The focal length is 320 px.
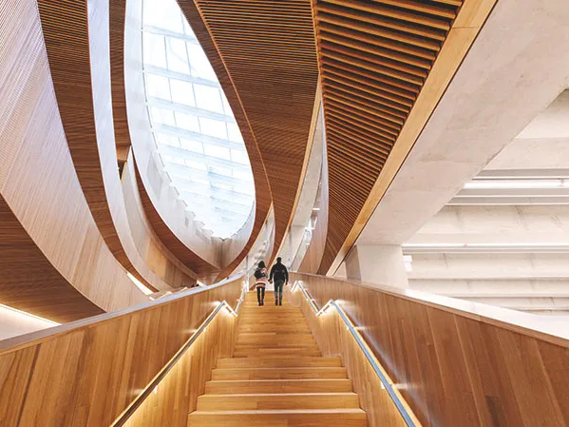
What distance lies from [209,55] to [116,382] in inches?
182

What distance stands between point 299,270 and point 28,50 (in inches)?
379

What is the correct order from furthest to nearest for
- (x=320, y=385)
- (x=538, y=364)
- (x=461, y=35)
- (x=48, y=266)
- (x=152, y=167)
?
(x=152, y=167), (x=48, y=266), (x=320, y=385), (x=461, y=35), (x=538, y=364)

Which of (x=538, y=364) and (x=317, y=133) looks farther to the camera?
(x=317, y=133)

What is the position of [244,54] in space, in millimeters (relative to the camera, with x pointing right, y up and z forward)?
(-470, 1867, 3810)

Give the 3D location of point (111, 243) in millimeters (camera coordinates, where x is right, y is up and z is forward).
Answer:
(-4143, -729, 7699)

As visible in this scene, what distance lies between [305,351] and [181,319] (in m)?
2.45

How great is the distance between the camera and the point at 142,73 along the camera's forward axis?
974 centimetres

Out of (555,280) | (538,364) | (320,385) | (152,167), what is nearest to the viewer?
(538,364)

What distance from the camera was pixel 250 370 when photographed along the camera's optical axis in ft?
10.9

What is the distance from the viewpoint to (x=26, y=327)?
200 inches

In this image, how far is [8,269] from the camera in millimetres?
3663

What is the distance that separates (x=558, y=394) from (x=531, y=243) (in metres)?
6.64

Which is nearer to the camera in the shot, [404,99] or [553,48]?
[553,48]

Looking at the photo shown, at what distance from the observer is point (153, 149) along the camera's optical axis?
11620 mm

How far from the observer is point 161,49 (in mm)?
9933

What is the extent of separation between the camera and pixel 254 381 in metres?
3.00

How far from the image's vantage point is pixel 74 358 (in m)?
1.25

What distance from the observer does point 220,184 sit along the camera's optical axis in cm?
1773

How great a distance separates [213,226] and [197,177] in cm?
592

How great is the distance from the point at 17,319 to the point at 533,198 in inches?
329

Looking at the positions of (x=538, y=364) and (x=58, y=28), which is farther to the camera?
(x=58, y=28)

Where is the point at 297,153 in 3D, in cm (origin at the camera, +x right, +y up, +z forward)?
(25, 114, 619)
